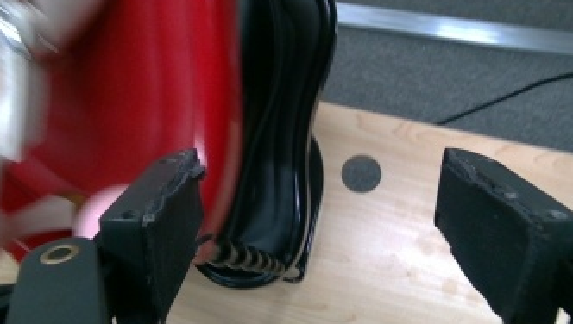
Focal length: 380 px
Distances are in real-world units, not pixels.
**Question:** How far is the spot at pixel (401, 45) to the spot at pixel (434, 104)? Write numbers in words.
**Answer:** Ten inches.

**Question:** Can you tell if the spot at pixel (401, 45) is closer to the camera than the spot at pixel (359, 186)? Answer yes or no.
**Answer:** No.

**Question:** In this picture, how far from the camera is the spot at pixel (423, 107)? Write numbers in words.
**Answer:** Forty-six inches.

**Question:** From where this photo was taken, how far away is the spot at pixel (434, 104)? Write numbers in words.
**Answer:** Forty-six inches.

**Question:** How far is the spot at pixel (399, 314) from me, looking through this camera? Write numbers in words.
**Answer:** Sixteen inches.

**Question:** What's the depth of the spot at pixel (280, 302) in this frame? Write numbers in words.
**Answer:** Seventeen inches.

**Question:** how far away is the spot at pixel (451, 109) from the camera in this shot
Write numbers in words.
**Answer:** Forty-six inches.

